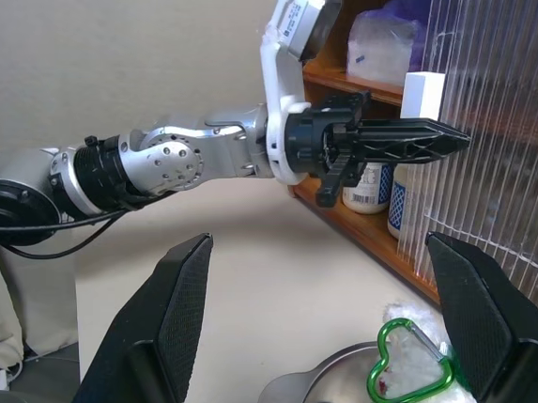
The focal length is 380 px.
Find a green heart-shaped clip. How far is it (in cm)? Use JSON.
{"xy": [446, 379], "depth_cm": 17.5}
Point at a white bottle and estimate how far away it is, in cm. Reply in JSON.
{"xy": [366, 198], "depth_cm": 39.4}
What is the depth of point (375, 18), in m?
0.32
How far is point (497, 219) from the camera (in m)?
0.25
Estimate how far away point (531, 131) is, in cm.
21.7
